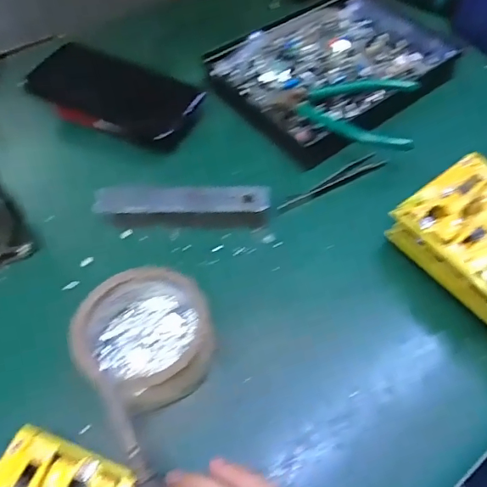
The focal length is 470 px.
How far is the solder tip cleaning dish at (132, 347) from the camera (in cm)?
31.7
